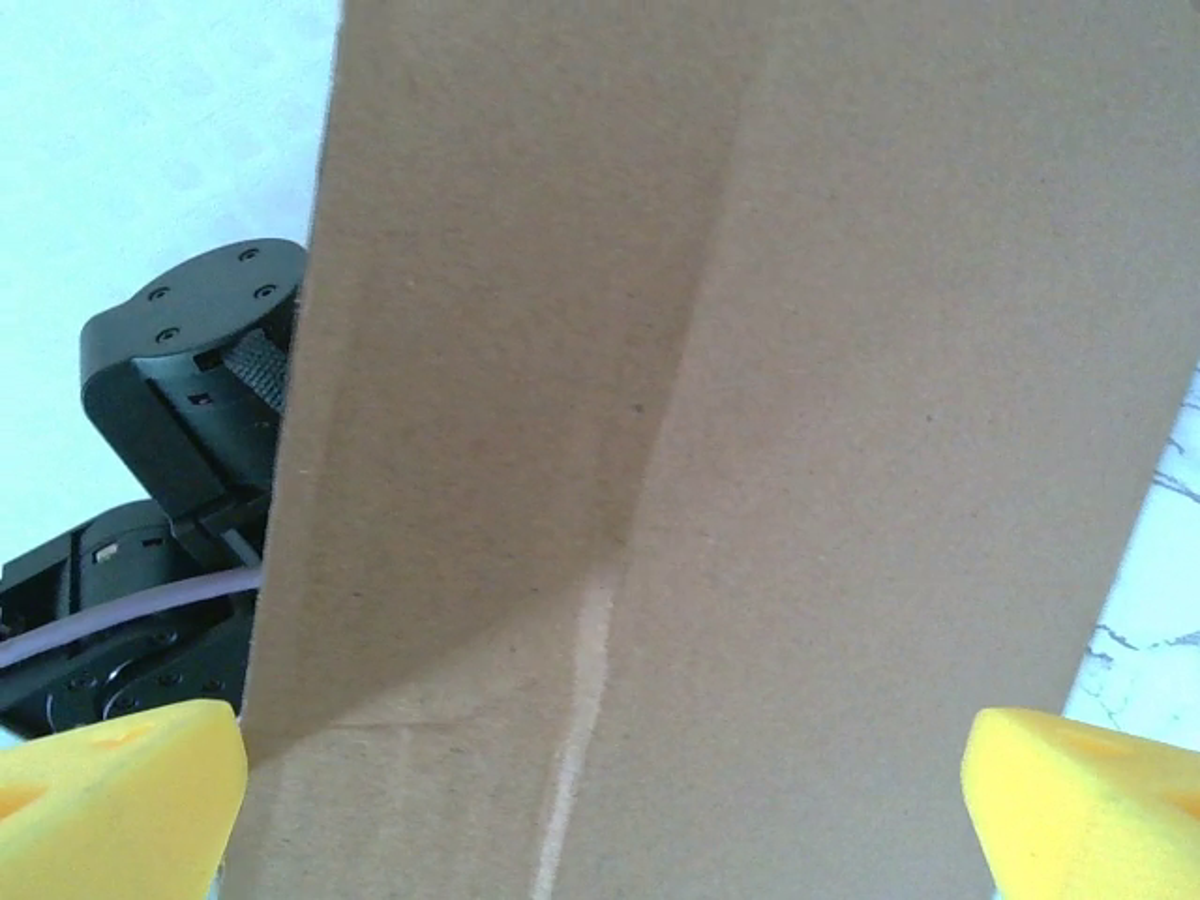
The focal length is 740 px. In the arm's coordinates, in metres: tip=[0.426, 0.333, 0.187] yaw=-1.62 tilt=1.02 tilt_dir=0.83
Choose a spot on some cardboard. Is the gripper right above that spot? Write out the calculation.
Cardboard: pixel (677, 233)
Where the gripper would land: (1090, 651)
Gap right in the image ≈ 0.010 m (measured in the arm's xy plane; from this camera angle, the point appears left of the landing spot)
Gap up in the image ≈ 0.066 m
Image right, in the arm's axes = (cos(yaw), sin(yaw)) = (cos(-1.62), sin(-1.62)) = (-0.049, -0.999)
Image up, in the arm's axes = (-sin(yaw), cos(yaw)) = (0.999, -0.049)
Move = gap right × image right + gap up × image up = 0.010 × (-0.049, -0.999) + 0.066 × (0.999, -0.049) = (0.065, -0.013) m
New position = tip + move = (0.426, 0.333) + (0.065, -0.013) = (0.491, 0.320) m
Length of the move = √(0.065² + (-0.013)²) = 0.066 m
Lined up (within 0.02 m)? 0.066 ≥ 0.02, so no
